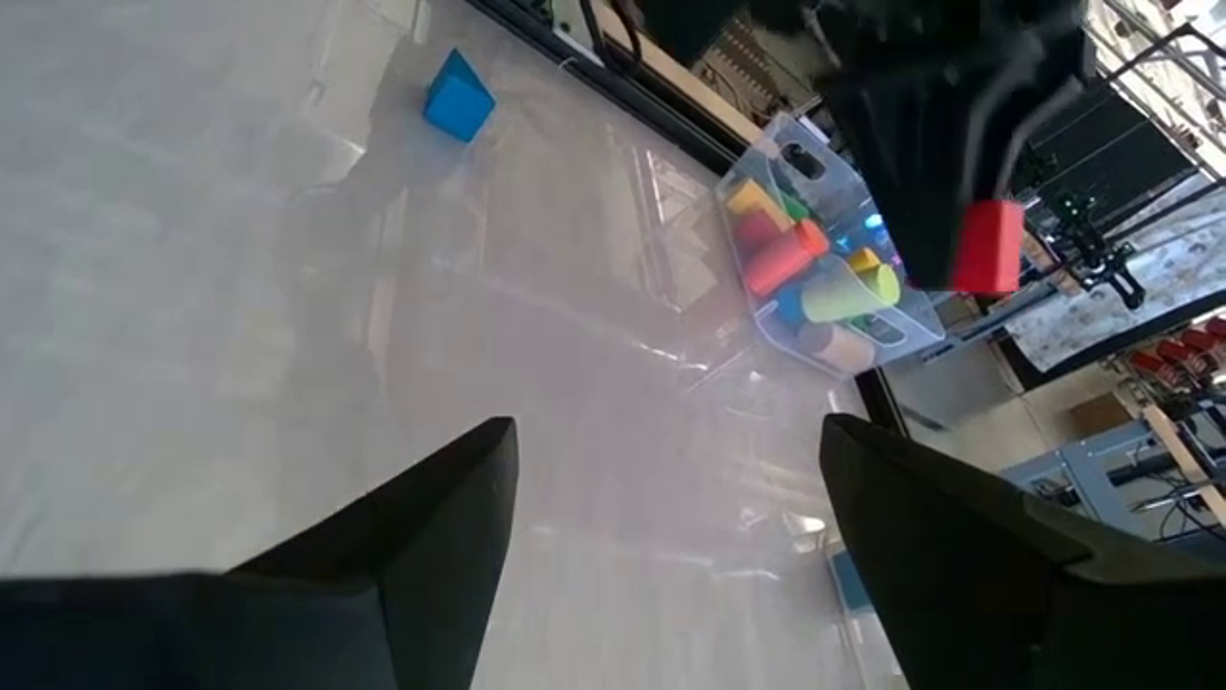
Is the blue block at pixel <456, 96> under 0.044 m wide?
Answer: yes
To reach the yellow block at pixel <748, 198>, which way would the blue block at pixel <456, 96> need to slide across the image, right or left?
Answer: right
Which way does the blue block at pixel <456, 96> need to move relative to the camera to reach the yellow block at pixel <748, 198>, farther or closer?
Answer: farther
